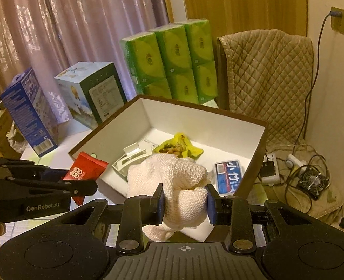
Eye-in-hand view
Question: Estimate the real-world distance between the blue carton near (27, 113) and the padded chair near (267, 79).
Answer: Estimated: 84.1 cm.

Question: Estimate the real-world distance between point (238, 9) and the red packet near (86, 171).
Answer: Estimated: 65.6 cm.

Question: Estimate the real-world distance between point (115, 164) and the bunched white cloth near (178, 185).
Answer: Estimated: 34.9 cm.

Question: Estimate the real-world distance between point (139, 206) and point (154, 8).
Answer: Estimated: 141.8 cm.

Question: Estimate the real-world distance between point (194, 145) and point (178, 53).
Answer: Estimated: 24.8 cm.

Question: depth of the blue carton near (27, 113)
Answer: About 49.4 cm from the camera.

Question: Compare the depth of the red packet near (86, 171) and the bunched white cloth near (178, 185). Which is farther?
Answer: That would be the red packet.

Question: Camera-to-padded chair near (267, 79) range?
Answer: I'd say 63.3 cm.

